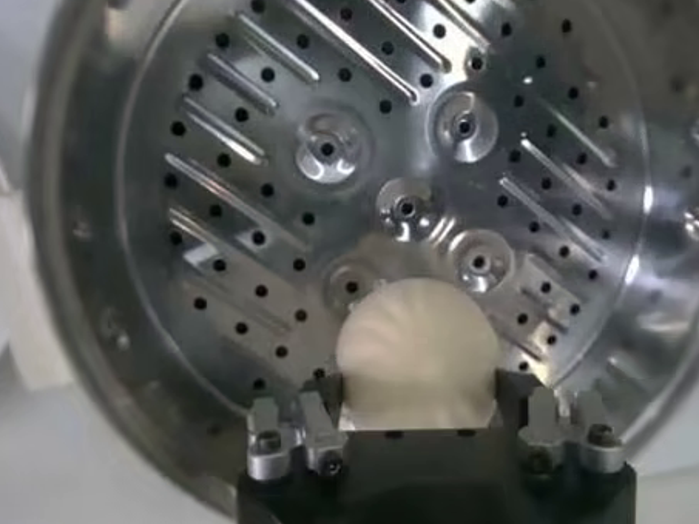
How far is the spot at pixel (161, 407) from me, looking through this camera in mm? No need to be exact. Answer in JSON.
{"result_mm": 231}
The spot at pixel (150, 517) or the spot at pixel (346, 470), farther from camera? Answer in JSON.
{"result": "spot at pixel (150, 517)"}
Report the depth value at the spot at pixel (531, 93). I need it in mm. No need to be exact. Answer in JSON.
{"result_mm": 256}
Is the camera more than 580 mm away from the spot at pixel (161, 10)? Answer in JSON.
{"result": false}
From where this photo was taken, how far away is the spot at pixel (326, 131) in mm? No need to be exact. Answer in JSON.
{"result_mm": 255}
